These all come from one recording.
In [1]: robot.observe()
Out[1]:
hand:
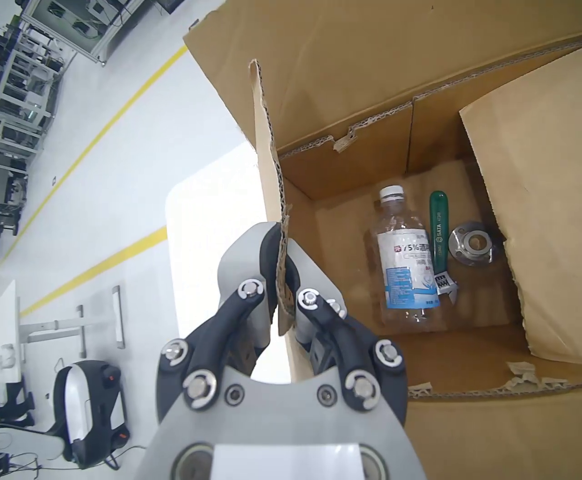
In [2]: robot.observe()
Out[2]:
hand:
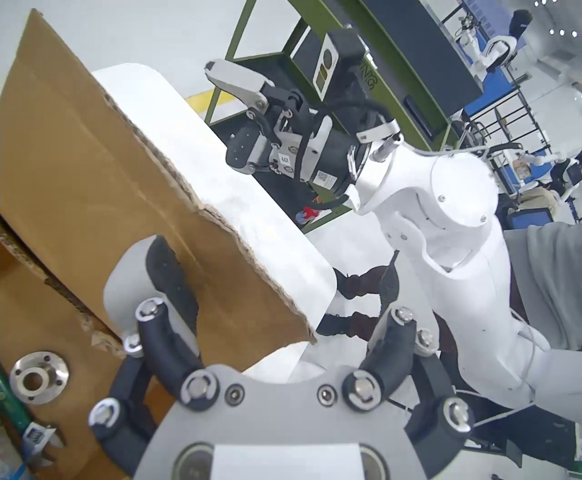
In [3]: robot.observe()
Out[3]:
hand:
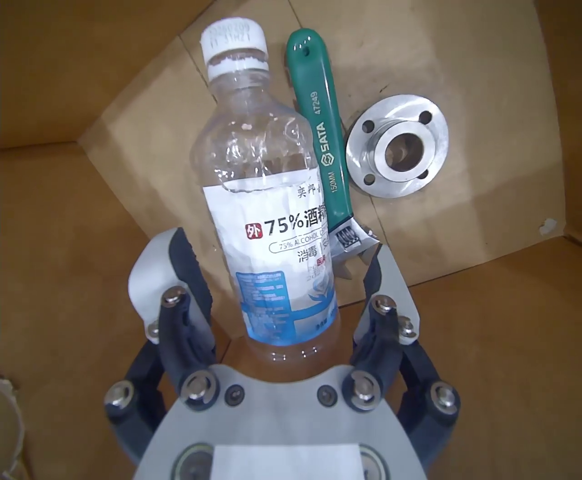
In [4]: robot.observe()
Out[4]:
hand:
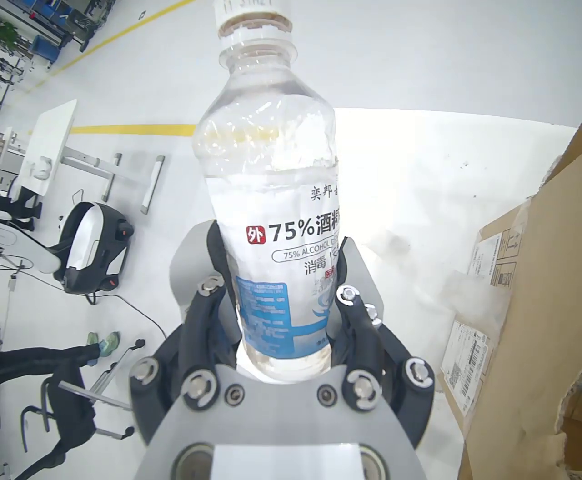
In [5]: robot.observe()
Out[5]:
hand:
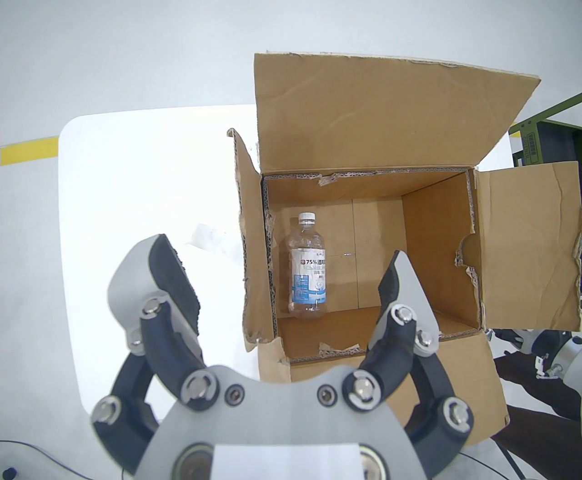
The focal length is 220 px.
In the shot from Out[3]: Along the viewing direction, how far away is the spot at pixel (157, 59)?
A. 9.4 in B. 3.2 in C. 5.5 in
C. 5.5 in
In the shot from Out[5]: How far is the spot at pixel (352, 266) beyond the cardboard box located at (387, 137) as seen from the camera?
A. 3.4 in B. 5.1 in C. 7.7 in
C. 7.7 in
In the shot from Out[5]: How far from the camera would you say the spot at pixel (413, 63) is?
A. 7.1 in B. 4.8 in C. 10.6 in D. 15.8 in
A. 7.1 in
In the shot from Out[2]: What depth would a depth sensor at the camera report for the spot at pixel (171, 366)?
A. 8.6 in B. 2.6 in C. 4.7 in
B. 2.6 in
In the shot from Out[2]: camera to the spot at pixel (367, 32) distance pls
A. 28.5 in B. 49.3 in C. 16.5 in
A. 28.5 in
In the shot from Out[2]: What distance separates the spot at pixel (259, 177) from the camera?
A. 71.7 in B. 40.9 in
B. 40.9 in
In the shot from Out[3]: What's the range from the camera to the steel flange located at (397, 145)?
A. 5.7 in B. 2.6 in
A. 5.7 in
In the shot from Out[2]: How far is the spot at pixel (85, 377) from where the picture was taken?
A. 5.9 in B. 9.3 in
B. 9.3 in
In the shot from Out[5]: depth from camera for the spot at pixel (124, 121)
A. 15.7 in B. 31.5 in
A. 15.7 in
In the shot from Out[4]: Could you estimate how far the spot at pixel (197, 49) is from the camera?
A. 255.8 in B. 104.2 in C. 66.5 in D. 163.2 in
C. 66.5 in
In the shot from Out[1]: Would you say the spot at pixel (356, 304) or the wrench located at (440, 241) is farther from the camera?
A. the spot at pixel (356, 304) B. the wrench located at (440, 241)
A. the spot at pixel (356, 304)
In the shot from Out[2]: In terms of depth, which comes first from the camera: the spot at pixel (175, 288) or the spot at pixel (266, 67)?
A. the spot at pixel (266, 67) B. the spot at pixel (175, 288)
B. the spot at pixel (175, 288)
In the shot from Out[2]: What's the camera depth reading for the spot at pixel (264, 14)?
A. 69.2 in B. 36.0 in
A. 69.2 in
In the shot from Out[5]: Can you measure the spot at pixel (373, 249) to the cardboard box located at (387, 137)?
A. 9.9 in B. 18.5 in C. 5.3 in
A. 9.9 in
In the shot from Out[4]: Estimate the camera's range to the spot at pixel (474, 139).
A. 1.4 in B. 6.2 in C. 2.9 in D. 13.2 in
D. 13.2 in
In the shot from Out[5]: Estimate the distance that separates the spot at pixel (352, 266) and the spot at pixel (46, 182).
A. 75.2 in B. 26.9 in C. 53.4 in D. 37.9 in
C. 53.4 in
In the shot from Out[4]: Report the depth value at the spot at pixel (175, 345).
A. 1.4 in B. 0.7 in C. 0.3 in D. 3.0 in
D. 3.0 in
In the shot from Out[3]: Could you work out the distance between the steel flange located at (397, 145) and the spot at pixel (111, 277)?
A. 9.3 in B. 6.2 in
A. 9.3 in
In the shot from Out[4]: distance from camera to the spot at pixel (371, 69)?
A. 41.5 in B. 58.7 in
A. 41.5 in
